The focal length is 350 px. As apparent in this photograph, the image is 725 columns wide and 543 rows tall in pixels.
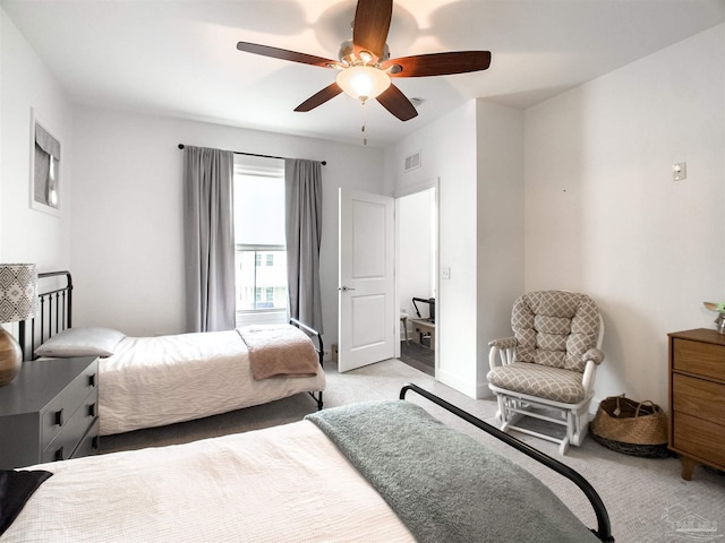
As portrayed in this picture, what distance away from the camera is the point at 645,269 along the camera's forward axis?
8.58 ft

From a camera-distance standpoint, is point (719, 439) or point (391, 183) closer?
point (719, 439)

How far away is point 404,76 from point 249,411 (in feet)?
9.00

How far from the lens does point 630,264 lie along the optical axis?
8.87ft

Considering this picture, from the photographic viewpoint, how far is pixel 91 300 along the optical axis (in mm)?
3455

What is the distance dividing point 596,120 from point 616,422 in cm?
233

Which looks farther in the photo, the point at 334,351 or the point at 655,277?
the point at 334,351

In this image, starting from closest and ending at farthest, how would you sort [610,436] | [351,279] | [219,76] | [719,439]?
[719,439] < [610,436] < [219,76] < [351,279]

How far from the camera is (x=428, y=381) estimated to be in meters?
3.72

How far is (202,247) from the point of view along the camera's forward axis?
372cm

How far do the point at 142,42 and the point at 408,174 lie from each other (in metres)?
2.80

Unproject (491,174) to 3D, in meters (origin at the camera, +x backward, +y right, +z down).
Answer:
(-3.33, 1.21, -0.91)

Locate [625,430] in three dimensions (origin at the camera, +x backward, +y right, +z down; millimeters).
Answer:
(-2314, 1720, 1039)

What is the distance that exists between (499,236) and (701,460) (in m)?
2.06

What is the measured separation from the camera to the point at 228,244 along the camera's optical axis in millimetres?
3842

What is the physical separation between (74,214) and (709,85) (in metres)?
5.16

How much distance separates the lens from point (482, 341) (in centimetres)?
330

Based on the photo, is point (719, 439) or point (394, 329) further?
point (394, 329)

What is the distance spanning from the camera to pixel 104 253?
3.49 meters

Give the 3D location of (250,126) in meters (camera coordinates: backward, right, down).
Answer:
(-3.95, -1.24, -1.62)

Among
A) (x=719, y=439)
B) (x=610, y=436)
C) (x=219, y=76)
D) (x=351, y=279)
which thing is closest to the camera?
(x=719, y=439)

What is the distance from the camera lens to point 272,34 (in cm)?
229

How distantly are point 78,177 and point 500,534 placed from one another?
14.0ft
